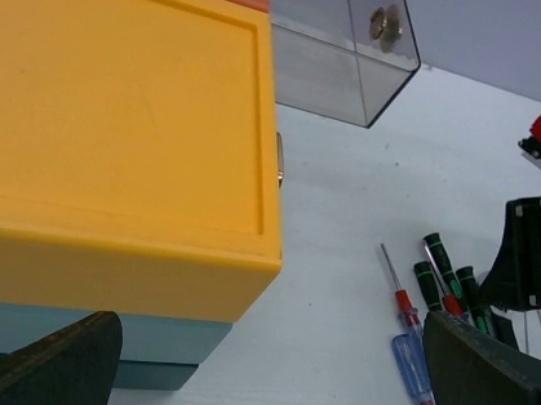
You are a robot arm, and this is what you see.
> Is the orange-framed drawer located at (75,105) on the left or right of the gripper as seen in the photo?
Left.
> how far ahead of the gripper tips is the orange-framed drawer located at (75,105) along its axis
10.1 centimeters ahead.
